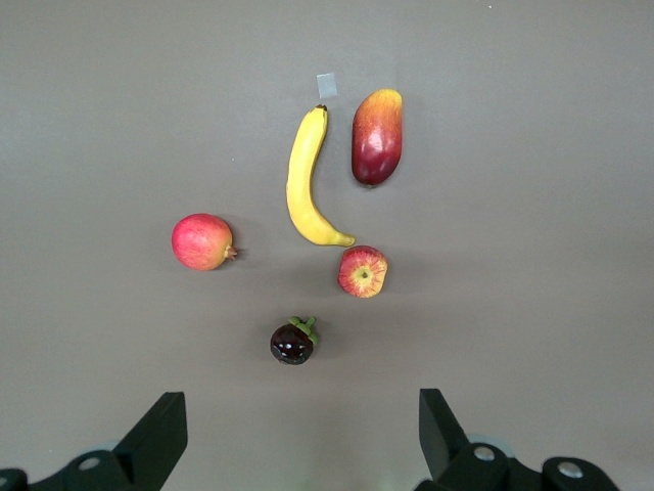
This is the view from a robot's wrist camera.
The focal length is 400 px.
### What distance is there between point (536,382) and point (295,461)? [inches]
~15.8 inches.

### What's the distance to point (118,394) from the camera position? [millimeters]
~632 millimeters.

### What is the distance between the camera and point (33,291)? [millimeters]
~600 millimeters.

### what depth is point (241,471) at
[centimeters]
~65.3 centimeters.

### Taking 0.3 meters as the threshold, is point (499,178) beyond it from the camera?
Yes.

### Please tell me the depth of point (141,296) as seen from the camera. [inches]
~23.5 inches.

